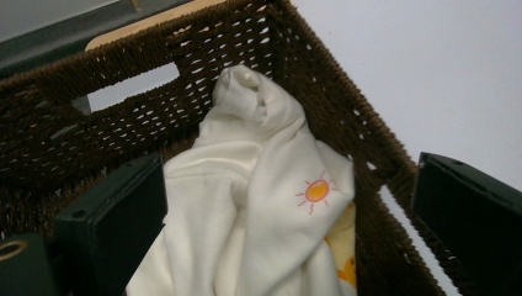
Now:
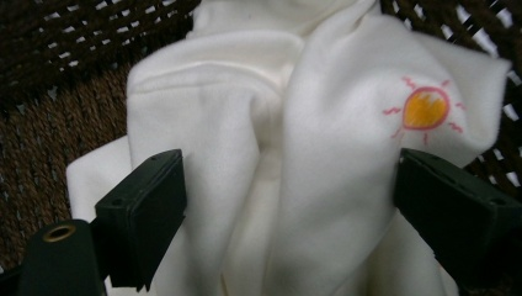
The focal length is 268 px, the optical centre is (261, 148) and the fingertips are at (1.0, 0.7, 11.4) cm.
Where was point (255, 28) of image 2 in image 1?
[235, 140]
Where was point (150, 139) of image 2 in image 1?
[174, 204]
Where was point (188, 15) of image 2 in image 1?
[196, 123]
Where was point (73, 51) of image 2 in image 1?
[122, 146]
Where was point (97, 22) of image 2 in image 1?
[141, 130]
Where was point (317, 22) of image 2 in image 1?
[270, 135]
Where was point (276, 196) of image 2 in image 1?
[244, 237]
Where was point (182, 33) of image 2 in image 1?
[191, 133]
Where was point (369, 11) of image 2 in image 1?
[300, 129]
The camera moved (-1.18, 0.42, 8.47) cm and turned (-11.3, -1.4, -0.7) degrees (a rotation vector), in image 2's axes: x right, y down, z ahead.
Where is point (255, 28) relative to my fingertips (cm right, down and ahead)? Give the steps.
Same point in image 1: (235, 140)
Lens distortion: small
Corrected for the turn = (235, 140) rotated by (11.3, 1.4, 0.7) degrees = (241, 86)
Parallax in y = 86 − 28 = 58 px
Pixels from centre = 86 − 148 = -62 px
Depth = (focal length × move down − pixels from centre × move ahead) ÷ parallax = (268 × 0.42 − (-62) × 8.47) ÷ 58 = (112.56 − (-525.14)) ÷ 58 = 637.7 ÷ 58 = 11.0 cm
Right of the camera = (x − centre x) × depth ÷ focal length = (255 − 261) × 11.0 ÷ 268 = -0.2 cm
Down from the camera = (y − centre y) × depth ÷ focal length = (28 − 148) × 11.0 ÷ 268 = -4.9 cm
Offset = (right, down, depth) − fingertips = (-0.2, -4.9, 11.0) − (1.0, 0.7, 11.4) = (-1.2, -5.6, -0.4) cm
If I closed now, would that point be between the fingertips? no
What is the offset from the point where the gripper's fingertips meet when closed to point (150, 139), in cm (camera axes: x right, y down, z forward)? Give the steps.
Same point in image 1: (174, 204)
Lens distortion: small
Corrected for the turn = (174, 204) rotated by (11.3, 1.4, 0.7) degrees = (183, 149)
Parallax in x = 183 − 150 = 33 px
Pixels from centre = 183 − 261 = -78 px
Depth = (focal length × move right − pixels from centre × move ahead) ÷ parallax = (268 × (-1.18) − (-78) × 8.47) ÷ 33 = (-316.24 − (-660.66)) ÷ 33 = 344.42 ÷ 33 = 10.4 cm
Right of the camera = (x − centre x) × depth ÷ focal length = (150 − 261) × 10.4 ÷ 268 = -4.3 cm
Down from the camera = (y − centre y) × depth ÷ focal length = (139 − 148) × 10.4 ÷ 268 = -0.3 cm
Offset = (right, down, depth) − fingertips = (-4.3, -0.3, 10.4) − (1.0, 0.7, 11.4) = (-5.3, -1.0, -1.0) cm
If I closed now, would that point be between the fingertips? no
